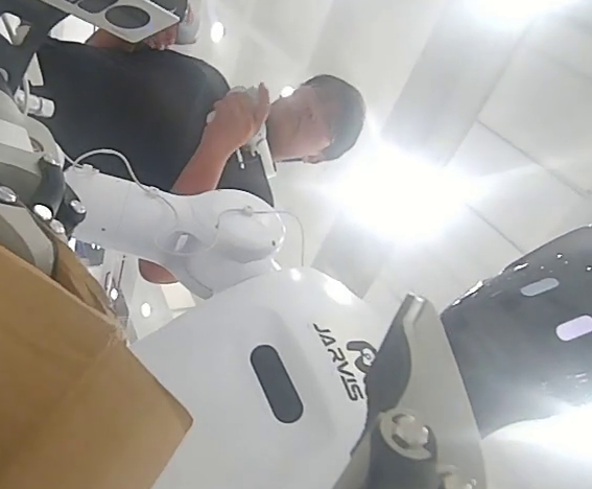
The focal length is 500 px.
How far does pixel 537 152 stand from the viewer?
480.9 cm

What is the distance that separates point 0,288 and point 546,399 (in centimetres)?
59.3

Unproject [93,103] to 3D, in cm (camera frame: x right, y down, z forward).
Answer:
(-36.1, -26.3, 87.4)

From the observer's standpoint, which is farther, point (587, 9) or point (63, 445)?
point (587, 9)

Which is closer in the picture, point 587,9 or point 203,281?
point 203,281

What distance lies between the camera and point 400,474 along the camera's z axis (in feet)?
0.274

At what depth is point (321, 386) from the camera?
0.418m

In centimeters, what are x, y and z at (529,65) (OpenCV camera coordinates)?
(187.3, -146.6, 483.1)

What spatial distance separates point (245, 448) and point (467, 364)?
0.977 ft

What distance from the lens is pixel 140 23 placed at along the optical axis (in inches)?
7.81

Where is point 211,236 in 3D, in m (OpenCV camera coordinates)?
(-0.101, -0.010, 0.622)

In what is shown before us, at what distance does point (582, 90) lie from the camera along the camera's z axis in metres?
4.515

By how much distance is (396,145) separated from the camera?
574.1cm

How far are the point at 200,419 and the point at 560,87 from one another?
16.135ft

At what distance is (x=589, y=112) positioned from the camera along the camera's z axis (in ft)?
14.736

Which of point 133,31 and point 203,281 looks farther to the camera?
point 203,281

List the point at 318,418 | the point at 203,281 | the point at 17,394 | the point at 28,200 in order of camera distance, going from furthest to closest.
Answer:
the point at 203,281
the point at 318,418
the point at 28,200
the point at 17,394

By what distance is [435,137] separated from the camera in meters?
5.506

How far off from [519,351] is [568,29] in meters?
4.758

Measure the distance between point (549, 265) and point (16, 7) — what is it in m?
0.567

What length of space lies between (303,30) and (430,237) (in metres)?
2.849

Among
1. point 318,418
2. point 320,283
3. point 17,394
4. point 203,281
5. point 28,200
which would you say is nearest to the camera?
point 17,394

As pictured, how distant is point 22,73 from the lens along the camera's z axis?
23.9 cm
